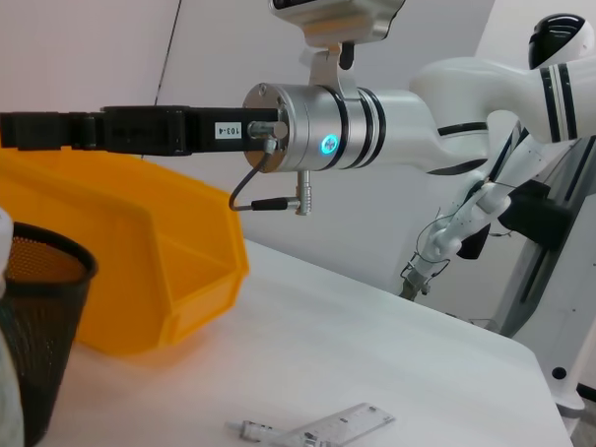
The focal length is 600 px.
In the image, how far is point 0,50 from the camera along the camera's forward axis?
0.549 metres

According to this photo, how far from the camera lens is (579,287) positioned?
189.0cm

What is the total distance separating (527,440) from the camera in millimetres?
526

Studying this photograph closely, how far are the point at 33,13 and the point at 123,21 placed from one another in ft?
0.540

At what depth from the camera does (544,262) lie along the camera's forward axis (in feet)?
6.358

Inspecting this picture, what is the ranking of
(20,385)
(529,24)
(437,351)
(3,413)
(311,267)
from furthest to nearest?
1. (529,24)
2. (311,267)
3. (437,351)
4. (20,385)
5. (3,413)

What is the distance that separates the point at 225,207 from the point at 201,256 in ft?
0.165

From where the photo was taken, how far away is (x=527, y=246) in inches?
79.32

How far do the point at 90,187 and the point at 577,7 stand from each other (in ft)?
7.587

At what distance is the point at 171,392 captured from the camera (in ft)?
1.394

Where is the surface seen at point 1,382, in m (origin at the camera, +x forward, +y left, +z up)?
(0.160, 0.079, -0.042)

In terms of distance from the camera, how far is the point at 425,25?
0.786 metres

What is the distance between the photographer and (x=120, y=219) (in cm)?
40.9

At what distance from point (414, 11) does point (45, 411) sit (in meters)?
0.655

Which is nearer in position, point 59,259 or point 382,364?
point 59,259

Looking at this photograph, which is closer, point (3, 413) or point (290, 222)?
point (3, 413)

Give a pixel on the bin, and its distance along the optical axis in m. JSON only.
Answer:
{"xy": [162, 258], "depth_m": 0.406}

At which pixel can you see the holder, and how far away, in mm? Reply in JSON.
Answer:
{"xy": [33, 327], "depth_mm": 303}

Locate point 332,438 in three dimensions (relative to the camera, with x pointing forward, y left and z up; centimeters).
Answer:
(43.0, -2.5, -15.4)
